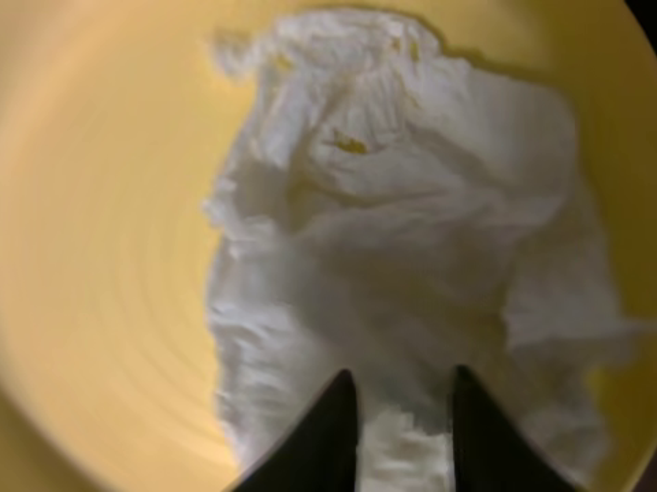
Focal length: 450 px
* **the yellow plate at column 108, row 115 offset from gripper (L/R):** left: 3 inches
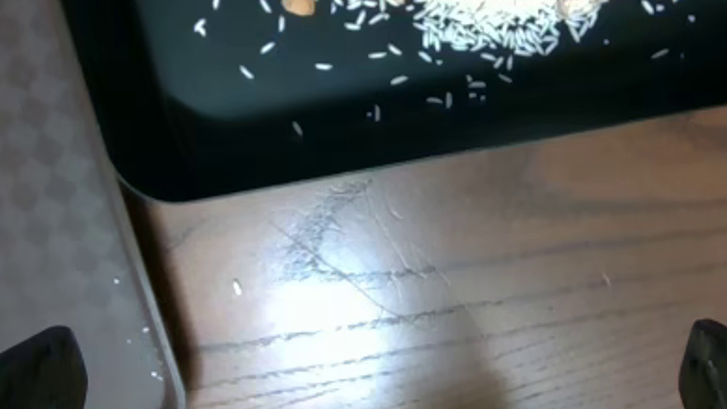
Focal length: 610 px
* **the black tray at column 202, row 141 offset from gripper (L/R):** left: 3 inches
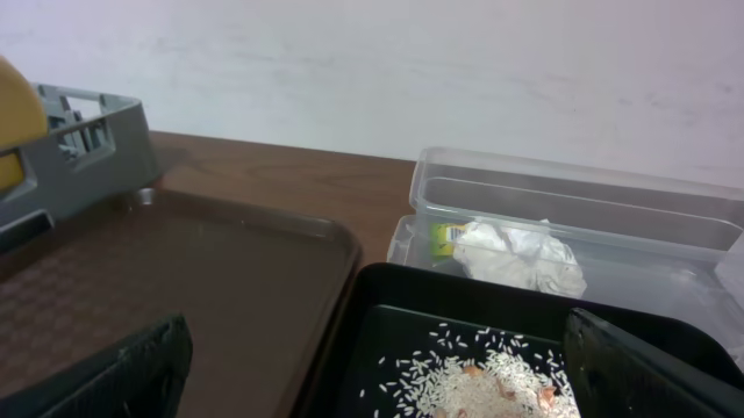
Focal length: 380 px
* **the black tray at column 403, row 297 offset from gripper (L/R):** right: 1 inch
